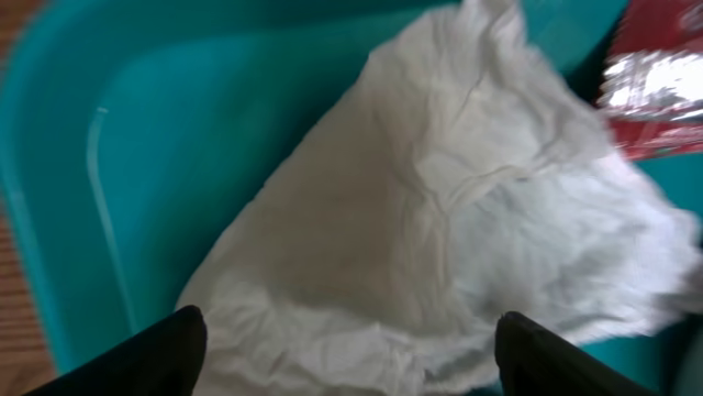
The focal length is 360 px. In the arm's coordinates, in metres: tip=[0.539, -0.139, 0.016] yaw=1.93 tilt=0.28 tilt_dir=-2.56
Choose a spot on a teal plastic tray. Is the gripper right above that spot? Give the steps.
Teal plastic tray: pixel (167, 94)
Where the gripper would land: (351, 307)
Gap right in the image ≈ -0.053 m
Gap up in the image ≈ 0.061 m
Image right, in the arm's axes = (cos(yaw), sin(yaw)) = (cos(1.93), sin(1.93)) = (-0.352, 0.936)
Image up, in the arm's axes = (-sin(yaw), cos(yaw)) = (-0.936, -0.352)
Move = gap right * image right + gap up * image up = -0.053 * (-0.352, 0.936) + 0.061 * (-0.936, -0.352) = (-0.038, -0.071) m
New position = tip + move = (0.539, -0.139) + (-0.038, -0.071) = (0.501, -0.210) m
Length of the move = sqrt((-0.038)^2 + (-0.071)^2) = 0.081 m
Lined up (within 0.02 m)? 0.081 >= 0.02, so no
